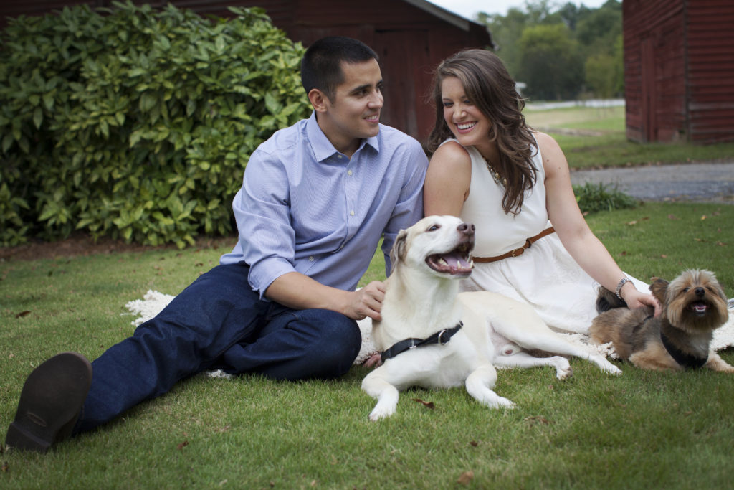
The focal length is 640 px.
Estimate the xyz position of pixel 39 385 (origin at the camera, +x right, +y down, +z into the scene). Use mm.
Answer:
(-1335, 573, 2623)

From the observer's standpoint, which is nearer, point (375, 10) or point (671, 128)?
point (375, 10)

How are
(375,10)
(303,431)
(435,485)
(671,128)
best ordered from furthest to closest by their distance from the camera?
(671,128)
(375,10)
(303,431)
(435,485)

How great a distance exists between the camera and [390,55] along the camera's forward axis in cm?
1431

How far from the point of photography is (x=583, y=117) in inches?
1754

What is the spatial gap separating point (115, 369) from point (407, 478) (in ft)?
4.82

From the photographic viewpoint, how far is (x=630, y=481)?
2.25 meters

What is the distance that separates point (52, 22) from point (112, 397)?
7.41 metres

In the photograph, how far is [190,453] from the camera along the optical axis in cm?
270

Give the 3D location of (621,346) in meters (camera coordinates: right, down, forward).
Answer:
(1.43, 0.57, 3.63)

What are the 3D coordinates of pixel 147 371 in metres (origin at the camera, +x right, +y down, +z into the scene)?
(-1.06, 0.61, 3.10)

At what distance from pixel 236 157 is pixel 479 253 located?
4470 millimetres

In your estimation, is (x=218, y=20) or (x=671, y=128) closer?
(x=218, y=20)

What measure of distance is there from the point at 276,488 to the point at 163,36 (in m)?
7.09

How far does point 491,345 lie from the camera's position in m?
3.67

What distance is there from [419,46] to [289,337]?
12077mm

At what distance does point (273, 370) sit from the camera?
3.53m

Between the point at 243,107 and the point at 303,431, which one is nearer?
the point at 303,431

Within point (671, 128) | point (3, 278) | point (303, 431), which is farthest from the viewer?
point (671, 128)

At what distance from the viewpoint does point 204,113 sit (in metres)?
8.15

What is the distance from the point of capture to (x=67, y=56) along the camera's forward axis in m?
8.36

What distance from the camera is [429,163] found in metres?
4.07

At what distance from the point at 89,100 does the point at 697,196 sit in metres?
8.99
